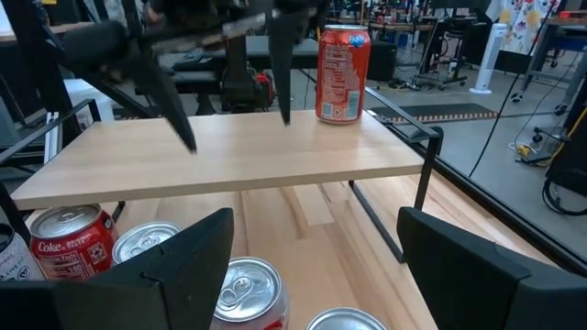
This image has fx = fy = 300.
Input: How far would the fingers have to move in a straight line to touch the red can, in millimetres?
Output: Approx. 297 mm.
